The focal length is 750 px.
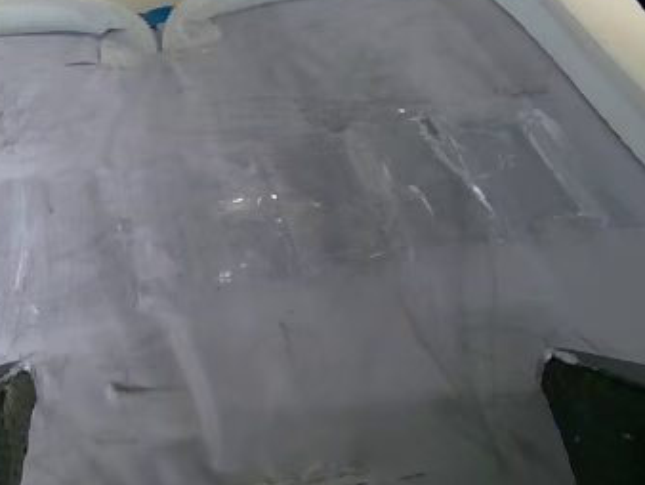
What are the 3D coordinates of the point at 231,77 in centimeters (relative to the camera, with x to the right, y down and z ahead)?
(-2.0, -3.5, 16.2)

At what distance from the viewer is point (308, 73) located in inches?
6.45

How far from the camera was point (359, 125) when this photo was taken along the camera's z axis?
152 millimetres

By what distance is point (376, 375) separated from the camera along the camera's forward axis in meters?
0.11

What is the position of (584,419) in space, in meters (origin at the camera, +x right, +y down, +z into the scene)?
(0.030, 0.021, 0.091)

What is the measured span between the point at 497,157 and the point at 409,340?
0.155 feet

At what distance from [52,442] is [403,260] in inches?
2.45

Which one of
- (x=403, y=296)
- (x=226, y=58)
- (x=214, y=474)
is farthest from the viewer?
(x=226, y=58)

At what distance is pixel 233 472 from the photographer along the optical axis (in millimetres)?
98

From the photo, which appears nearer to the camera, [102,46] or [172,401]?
[172,401]

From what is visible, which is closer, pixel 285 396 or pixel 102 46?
pixel 285 396

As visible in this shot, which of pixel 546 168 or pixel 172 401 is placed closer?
pixel 172 401

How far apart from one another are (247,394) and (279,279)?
0.88 inches

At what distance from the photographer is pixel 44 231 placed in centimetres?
12.7

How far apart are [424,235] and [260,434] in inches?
1.85

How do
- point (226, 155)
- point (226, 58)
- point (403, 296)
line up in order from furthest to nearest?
point (226, 58), point (226, 155), point (403, 296)

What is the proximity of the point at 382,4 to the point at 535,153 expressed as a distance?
0.197 ft

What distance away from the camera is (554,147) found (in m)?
0.15

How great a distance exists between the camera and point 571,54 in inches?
6.87

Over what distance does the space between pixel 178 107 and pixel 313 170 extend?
3.4 cm

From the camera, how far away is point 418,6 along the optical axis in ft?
0.61

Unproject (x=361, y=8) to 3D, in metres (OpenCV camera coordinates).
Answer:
(0.008, -0.054, 0.183)

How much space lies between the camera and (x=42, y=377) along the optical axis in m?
0.11
